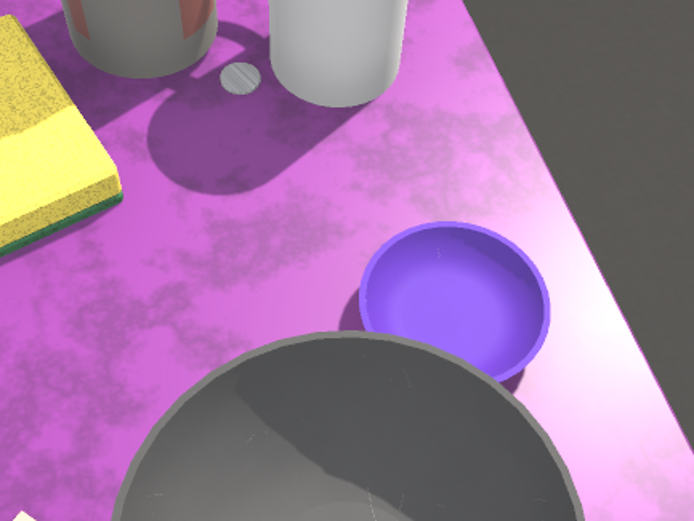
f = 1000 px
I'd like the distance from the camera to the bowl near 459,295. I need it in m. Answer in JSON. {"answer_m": 0.449}
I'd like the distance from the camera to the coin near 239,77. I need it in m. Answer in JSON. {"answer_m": 0.514}
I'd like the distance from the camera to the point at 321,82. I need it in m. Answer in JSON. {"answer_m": 0.496}
